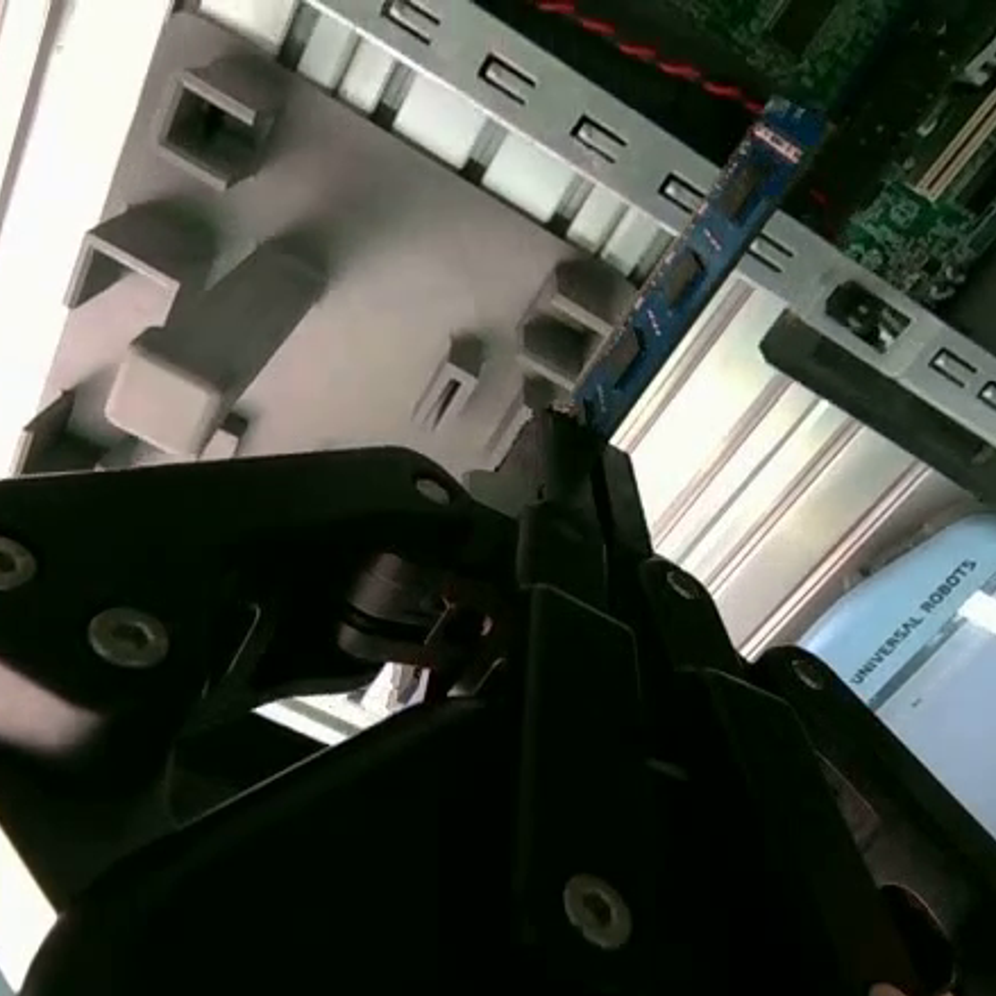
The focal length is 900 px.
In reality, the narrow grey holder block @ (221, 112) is 3.9 cm wide.
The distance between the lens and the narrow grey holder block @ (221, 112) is 33.0 cm.
